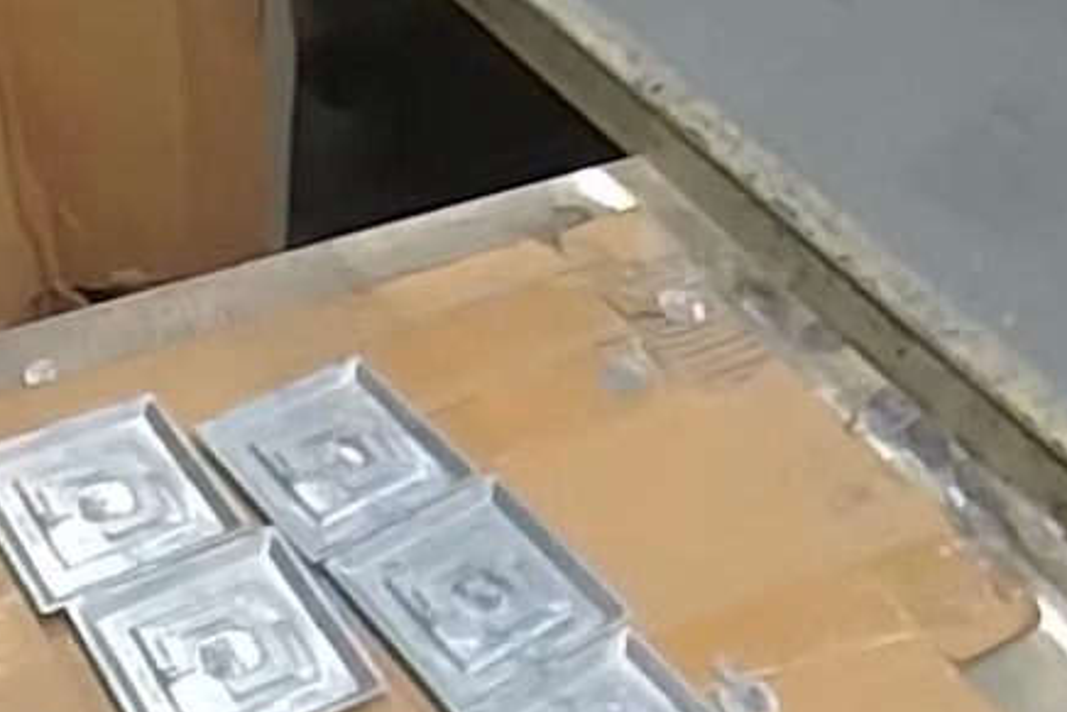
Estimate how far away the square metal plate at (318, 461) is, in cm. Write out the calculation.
Edge pixels: (196, 428), (474, 475)
True size ≈ 12.1 cm
Apparent size = √((474 − 196)² + (475 − 428)²) = 282 px
Focal length ≈ 1600 px
Distance = focal length × true size ÷ apparent size = 1600 × 12.1 ÷ 282 = 68.7 cm
